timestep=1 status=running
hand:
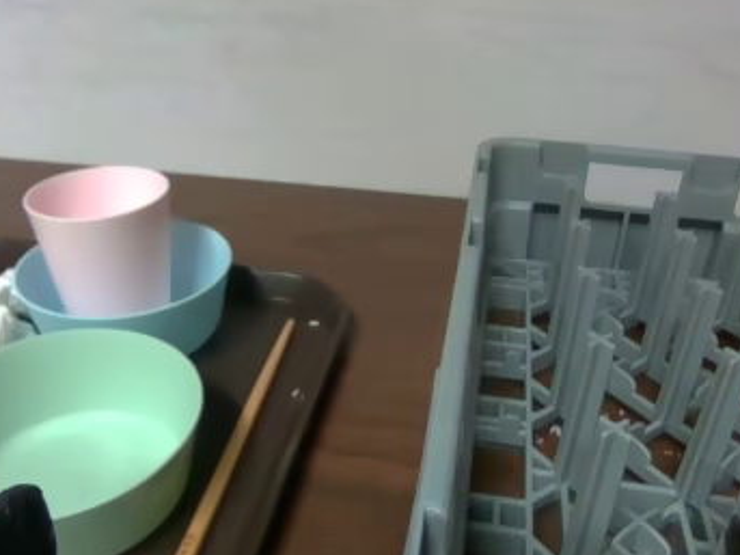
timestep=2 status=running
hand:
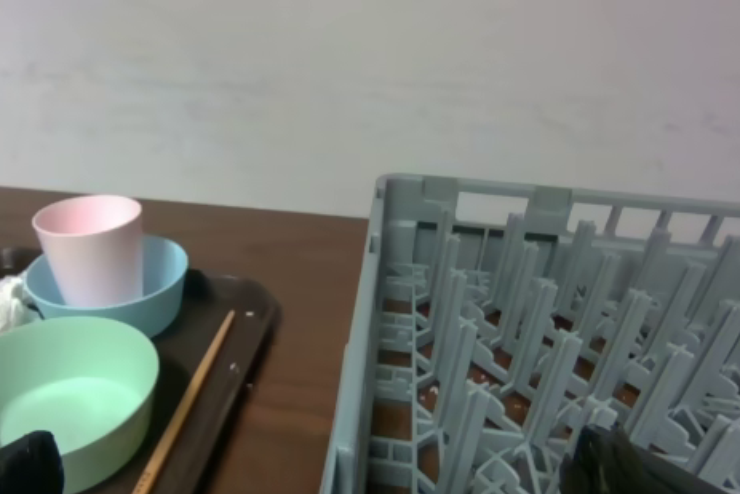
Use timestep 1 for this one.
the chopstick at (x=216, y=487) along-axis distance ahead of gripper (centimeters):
17.4
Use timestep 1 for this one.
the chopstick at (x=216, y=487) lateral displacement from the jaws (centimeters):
left: 7.5
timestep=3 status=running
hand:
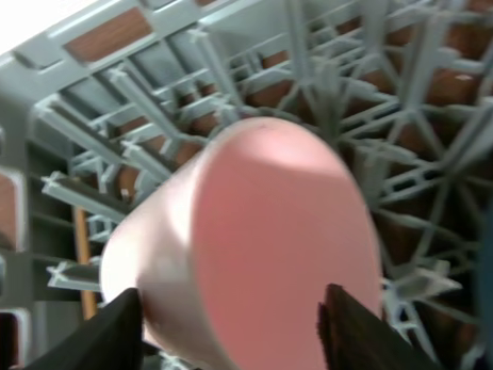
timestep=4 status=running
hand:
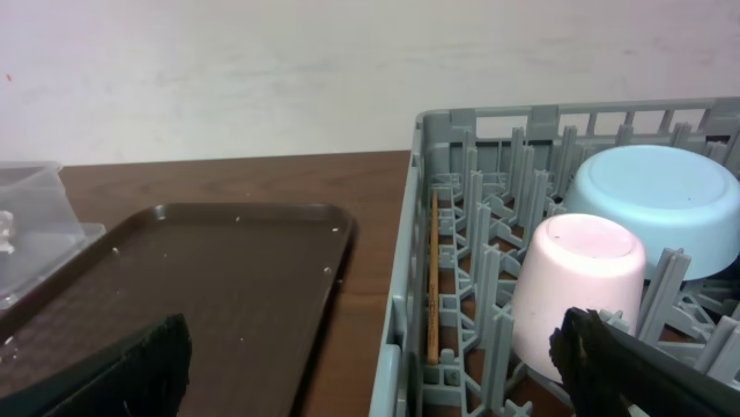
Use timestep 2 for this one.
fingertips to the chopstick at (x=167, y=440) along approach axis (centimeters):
16.6
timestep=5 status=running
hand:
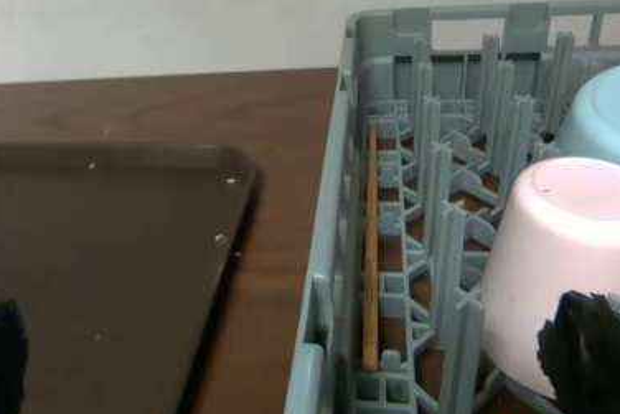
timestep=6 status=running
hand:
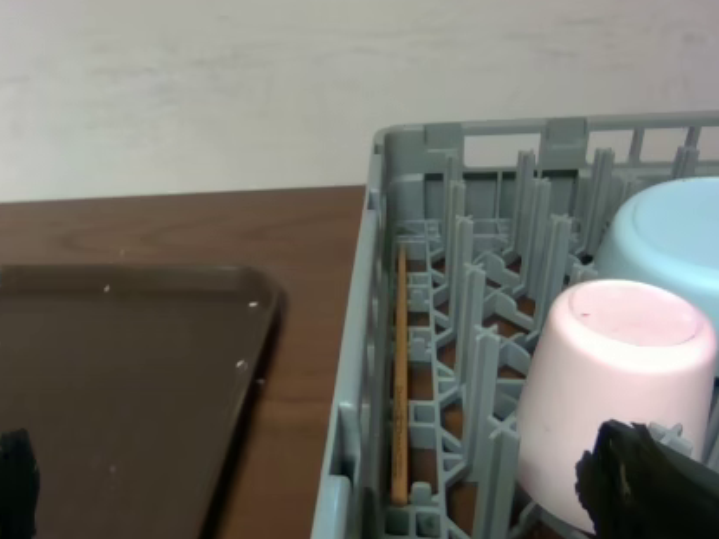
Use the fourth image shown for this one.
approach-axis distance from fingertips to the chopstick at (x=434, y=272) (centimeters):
20.5
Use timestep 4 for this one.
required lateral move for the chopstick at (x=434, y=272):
right
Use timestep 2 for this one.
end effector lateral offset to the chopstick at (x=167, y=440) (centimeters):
left: 8.2
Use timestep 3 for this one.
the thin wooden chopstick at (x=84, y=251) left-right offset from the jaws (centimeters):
left: 10.7
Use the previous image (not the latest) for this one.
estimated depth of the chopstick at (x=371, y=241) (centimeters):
33.2
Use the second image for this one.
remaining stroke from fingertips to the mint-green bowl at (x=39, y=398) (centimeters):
19.4
